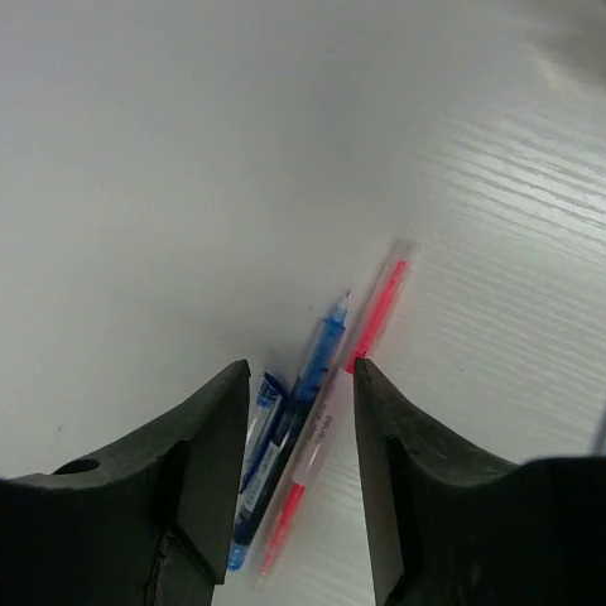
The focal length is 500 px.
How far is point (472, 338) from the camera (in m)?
0.184
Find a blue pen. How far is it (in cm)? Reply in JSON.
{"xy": [285, 429], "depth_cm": 19.5}
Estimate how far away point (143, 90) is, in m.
0.197
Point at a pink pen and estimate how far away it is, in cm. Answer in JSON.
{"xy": [370, 327], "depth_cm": 18.8}
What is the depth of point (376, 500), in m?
0.089
